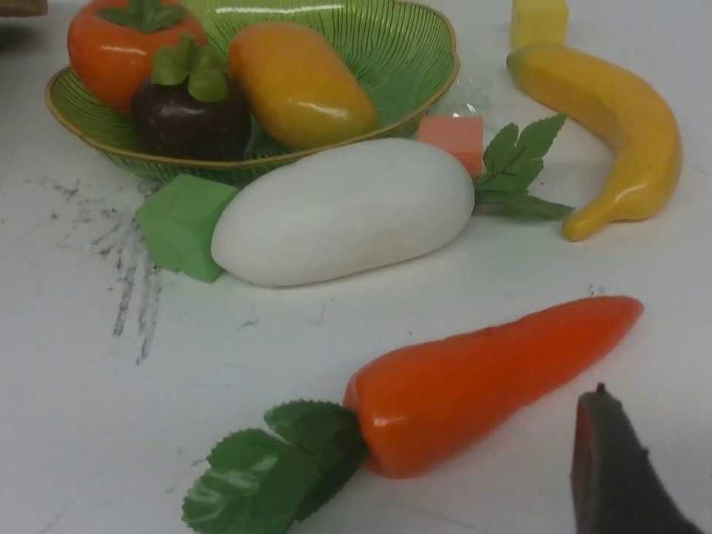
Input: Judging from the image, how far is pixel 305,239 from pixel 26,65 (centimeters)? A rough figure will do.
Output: 36 centimeters
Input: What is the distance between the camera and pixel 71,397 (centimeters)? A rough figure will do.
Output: 29 centimeters
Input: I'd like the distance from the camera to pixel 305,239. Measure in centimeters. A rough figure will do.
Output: 30 centimeters
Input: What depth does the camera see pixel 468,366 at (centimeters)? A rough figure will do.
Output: 23 centimeters
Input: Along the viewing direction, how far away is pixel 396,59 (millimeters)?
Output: 468 millimeters
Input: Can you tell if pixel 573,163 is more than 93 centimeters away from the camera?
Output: no
